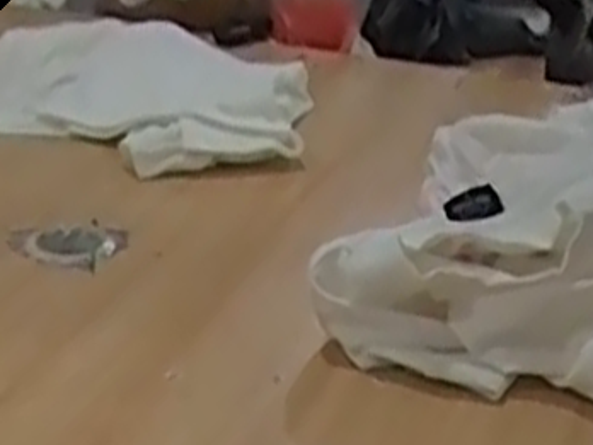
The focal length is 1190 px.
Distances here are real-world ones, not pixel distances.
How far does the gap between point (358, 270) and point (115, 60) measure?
1.931 ft

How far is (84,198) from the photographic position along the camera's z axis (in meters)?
0.989

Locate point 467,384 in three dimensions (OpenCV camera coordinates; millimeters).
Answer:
(108, 102, 740)

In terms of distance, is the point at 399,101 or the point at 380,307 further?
the point at 399,101

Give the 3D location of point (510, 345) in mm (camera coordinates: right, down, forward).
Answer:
(135, 77, 742)

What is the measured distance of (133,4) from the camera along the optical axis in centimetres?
141.5

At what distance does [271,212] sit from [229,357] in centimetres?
24.5

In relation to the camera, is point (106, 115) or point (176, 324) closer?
point (176, 324)

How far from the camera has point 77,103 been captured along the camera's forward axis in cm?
117.9

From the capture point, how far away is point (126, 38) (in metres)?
1.311

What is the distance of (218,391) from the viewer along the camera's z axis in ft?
2.435

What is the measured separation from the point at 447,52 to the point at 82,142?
0.616m

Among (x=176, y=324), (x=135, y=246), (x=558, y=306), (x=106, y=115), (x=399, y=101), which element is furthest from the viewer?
(x=399, y=101)

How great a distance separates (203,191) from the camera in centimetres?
102.2

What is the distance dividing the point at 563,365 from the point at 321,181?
391 mm

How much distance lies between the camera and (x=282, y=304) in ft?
2.747

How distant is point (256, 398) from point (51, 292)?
18.7cm

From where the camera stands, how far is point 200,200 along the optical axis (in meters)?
1.005

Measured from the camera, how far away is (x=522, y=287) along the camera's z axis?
0.725m

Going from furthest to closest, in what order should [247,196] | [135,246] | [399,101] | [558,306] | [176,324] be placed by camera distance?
1. [399,101]
2. [247,196]
3. [135,246]
4. [176,324]
5. [558,306]

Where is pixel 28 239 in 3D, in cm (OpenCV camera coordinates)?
(-20.3, 1.3, 91.3)

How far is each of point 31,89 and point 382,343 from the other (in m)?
0.573

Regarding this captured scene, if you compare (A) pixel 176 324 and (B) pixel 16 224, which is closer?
(A) pixel 176 324
